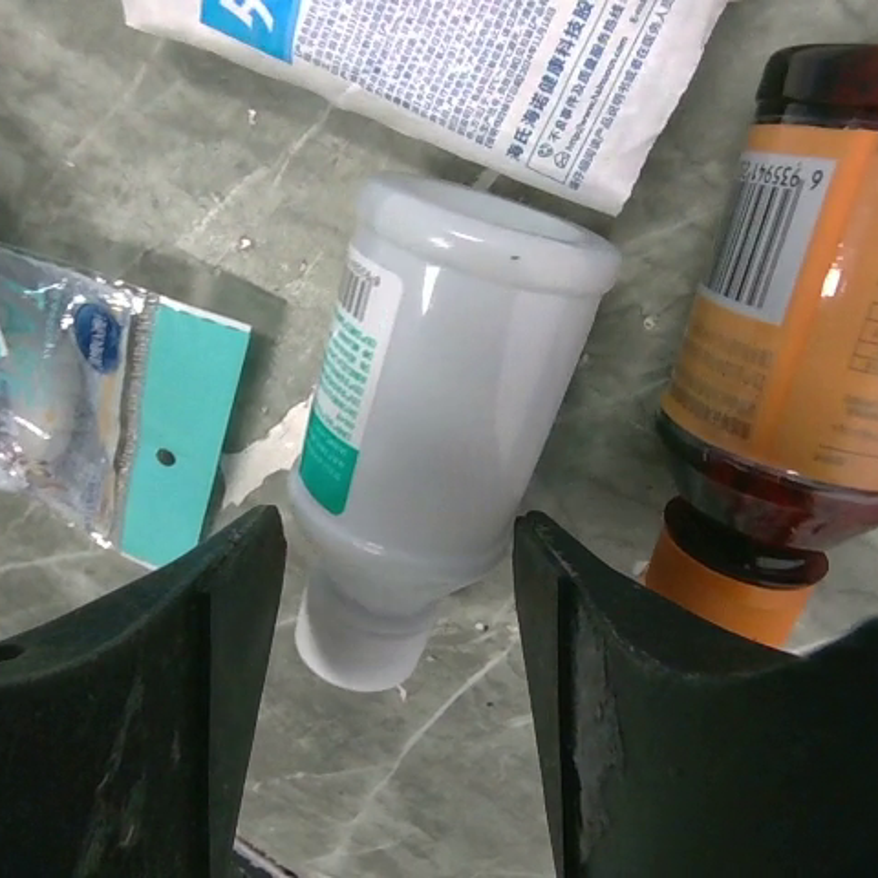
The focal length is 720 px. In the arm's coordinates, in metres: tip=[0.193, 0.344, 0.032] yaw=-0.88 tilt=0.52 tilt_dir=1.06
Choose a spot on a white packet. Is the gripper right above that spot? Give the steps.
White packet: at (105, 410)
Where the gripper would land: (410, 515)
Offset right in the image ~ -0.074 m
Offset up in the image ~ 0.014 m
Image right, in the arm's axes = (cos(yaw), sin(yaw)) = (cos(-0.88), sin(-0.88)) = (0.637, -0.771)
Image up, in the arm's axes = (-sin(yaw), cos(yaw)) = (0.771, 0.637)
Move = offset right * image right + offset up * image up = -0.074 * (0.637, -0.771) + 0.014 * (0.771, 0.637) = (-0.036, 0.066) m
Target = tip + move = (0.193, 0.344) + (-0.036, 0.066) = (0.157, 0.410) m
Distance to move = sqrt((-0.036)**2 + 0.066**2) = 0.075 m
Lined up (within 0.02 m)? 0.075 >= 0.02, so no
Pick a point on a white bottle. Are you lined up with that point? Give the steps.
White bottle: at (471, 297)
Where the gripper would land: (410, 515)
Offset right in the image ~ 0.014 m
Offset up in the image ~ 0.051 m
Image right, in the arm's axes = (cos(yaw), sin(yaw)) = (cos(-0.88), sin(-0.88)) = (0.637, -0.771)
Image up, in the arm's axes = (-sin(yaw), cos(yaw)) = (0.771, 0.637)
Move = offset right * image right + offset up * image up = 0.014 * (0.637, -0.771) + 0.051 * (0.771, 0.637) = (0.048, 0.022) m
Target = tip + move = (0.193, 0.344) + (0.048, 0.022) = (0.241, 0.366) m
Distance to move = sqrt(0.048**2 + 0.022**2) = 0.053 m
Lined up (within 0.02 m)? 0.053 >= 0.02, so no
